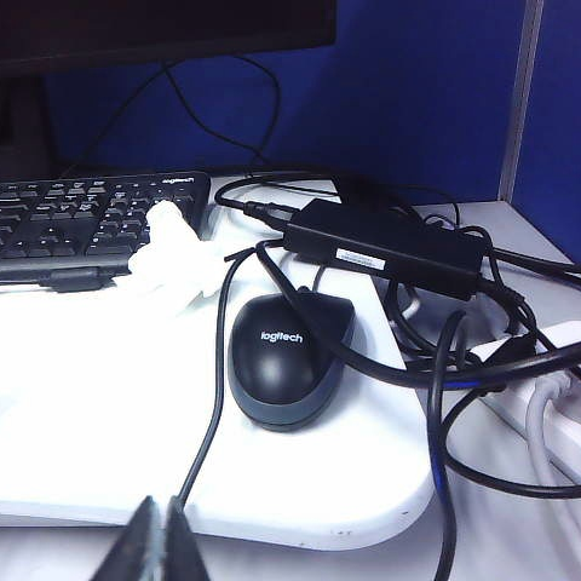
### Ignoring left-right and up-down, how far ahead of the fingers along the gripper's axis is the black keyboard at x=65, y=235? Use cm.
33.1 cm

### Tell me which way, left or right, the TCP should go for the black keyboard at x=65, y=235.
left

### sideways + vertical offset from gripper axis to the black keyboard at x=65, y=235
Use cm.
left: 11.4 cm, then down: 11.1 cm

